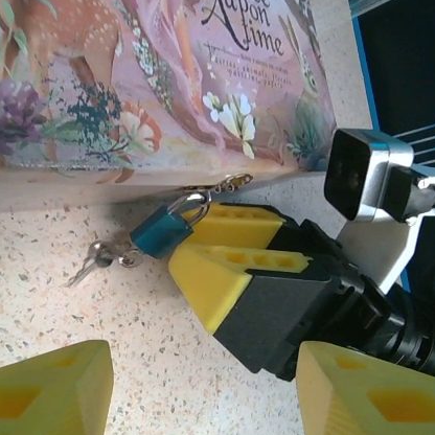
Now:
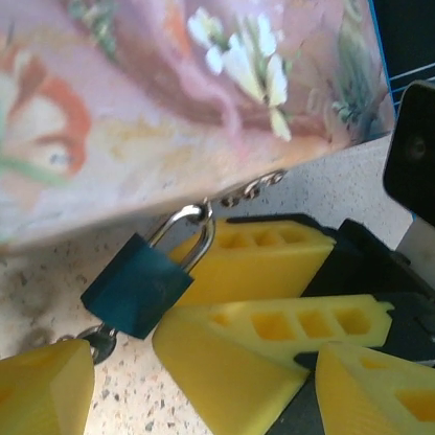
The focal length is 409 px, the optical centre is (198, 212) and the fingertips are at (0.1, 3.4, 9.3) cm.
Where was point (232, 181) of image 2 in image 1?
[218, 171]
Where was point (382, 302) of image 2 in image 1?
[306, 256]
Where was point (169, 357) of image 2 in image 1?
[175, 268]
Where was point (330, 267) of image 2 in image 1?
[282, 237]
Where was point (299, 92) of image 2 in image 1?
[263, 135]
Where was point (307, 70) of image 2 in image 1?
[270, 124]
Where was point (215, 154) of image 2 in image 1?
[210, 157]
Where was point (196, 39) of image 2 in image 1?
[205, 105]
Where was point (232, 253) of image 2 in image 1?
[219, 219]
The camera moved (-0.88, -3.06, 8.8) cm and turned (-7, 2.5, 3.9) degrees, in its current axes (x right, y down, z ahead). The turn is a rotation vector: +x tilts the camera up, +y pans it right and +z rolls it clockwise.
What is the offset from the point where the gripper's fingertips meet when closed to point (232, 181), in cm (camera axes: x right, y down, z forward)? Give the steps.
Match in image 1: (218, 171)
Lens distortion: small
Corrected for the turn = (218, 171) rotated by (7, -2.5, -3.9) degrees = (196, 119)
Shift in y = 119 - 181 = -62 px
Pixels from centre = 119 - 212 = -93 px
Depth = (focal length × move down - pixels from centre × move ahead) / shift = (409 × (-3.06) - (-93) × 8.8) / (-62) = (-1251.54 - (-818.4)) / (-62) = -433.14 / (-62) = 7.0 cm
Right of the camera = (x - centre x) × depth / focal length = (232 - 198) × 7.0 / 409 = 0.6 cm
Down from the camera = (y - centre y) × depth / focal length = (181 - 212) × 7.0 / 409 = -0.5 cm
From the fingertips = (right, down, depth) - fingertips = (0.6, -0.5, 7.0) - (0.1, 3.4, 9.3) = (0.5, -3.9, -2.3) cm
Would closing now pinch that exact spot? no
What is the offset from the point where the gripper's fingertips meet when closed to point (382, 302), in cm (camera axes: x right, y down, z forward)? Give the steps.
Match in image 1: (306, 256)
Lens distortion: small
Corrected for the turn = (306, 256) rotated by (7, -2.5, -3.9) degrees = (288, 199)
Shift in y = 199 - 302 = -103 px
Pixels from centre = 199 - 212 = -13 px
Depth = (focal length × move down - pixels from centre × move ahead) / shift = (409 × (-3.06) - (-13) × 8.8) / (-103) = (-1251.54 - (-114.4)) / (-103) = -1137.14 / (-103) = 11.0 cm
Right of the camera = (x - centre x) × depth / focal length = (382 - 198) × 11.0 / 409 = 4.9 cm
Down from the camera = (y - centre y) × depth / focal length = (302 - 212) × 11.0 / 409 = 2.4 cm
From the fingertips = (right, down, depth) - fingertips = (4.9, 2.4, 11.0) - (0.1, 3.4, 9.3) = (4.8, -1.0, 1.7) cm
Would closing now pinch that exact spot? no
